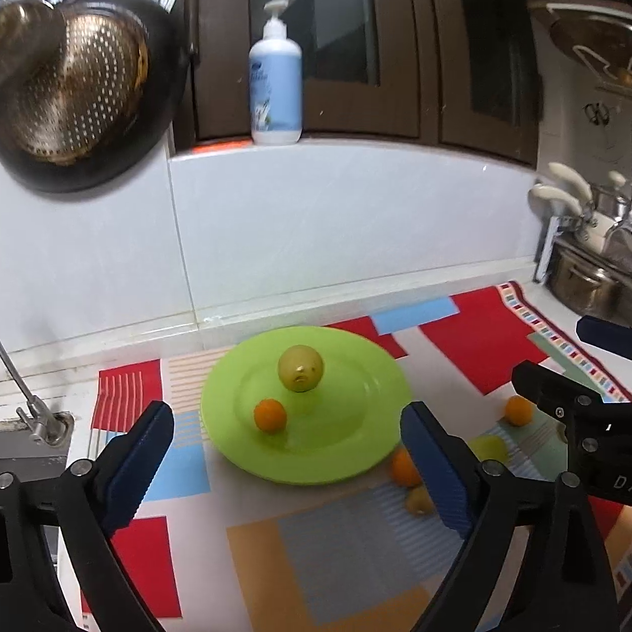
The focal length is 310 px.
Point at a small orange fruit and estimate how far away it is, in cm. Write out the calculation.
Location: (269, 412)
Edge pixels: (253, 416), (286, 416)
Apparent span = 286 - 253 = 33 px
Actual span: about 3.0 cm
Distance from the camera = focal length * actual span / apparent span = 310 * 3.0 / 33 = 28.2 cm
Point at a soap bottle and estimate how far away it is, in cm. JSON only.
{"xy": [274, 58], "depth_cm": 24.2}
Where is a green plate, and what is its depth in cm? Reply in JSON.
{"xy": [341, 428], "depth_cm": 28.6}
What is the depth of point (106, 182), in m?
0.260
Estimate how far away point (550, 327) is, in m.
0.403
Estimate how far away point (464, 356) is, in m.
0.366
